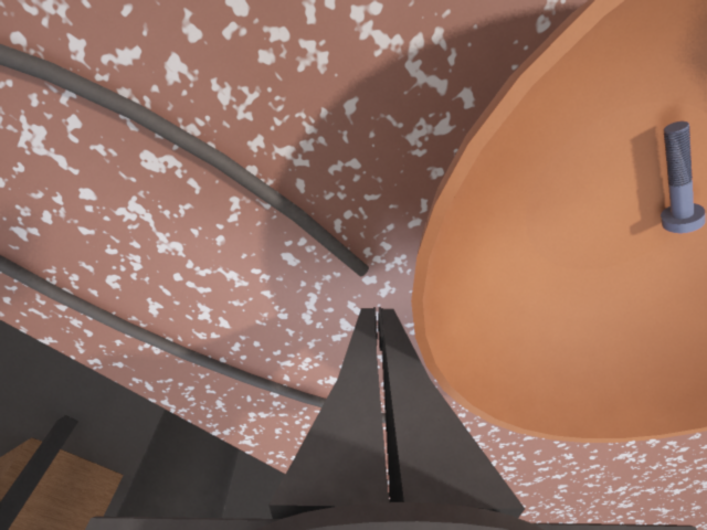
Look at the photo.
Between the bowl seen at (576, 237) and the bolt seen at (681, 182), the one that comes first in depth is the bolt.
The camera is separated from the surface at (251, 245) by 14.3 centimetres.
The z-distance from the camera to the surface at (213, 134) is 11.7 centimetres.
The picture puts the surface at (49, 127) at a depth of 11.6 centimetres.
